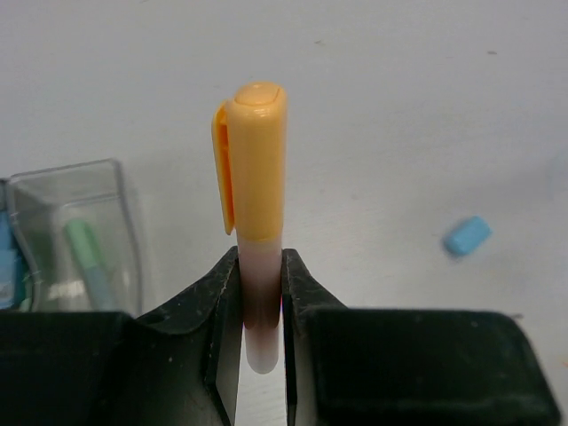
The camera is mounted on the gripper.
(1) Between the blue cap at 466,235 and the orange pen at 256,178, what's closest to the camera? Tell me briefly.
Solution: The orange pen is closer.
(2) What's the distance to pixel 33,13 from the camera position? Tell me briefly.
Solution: Looks like 14.0 inches.
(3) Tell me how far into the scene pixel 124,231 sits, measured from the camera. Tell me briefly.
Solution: It's about 12.5 inches away.
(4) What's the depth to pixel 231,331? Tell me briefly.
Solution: 3.7 inches, roughly.
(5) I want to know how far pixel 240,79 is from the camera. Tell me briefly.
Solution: I'd estimate 14.2 inches.
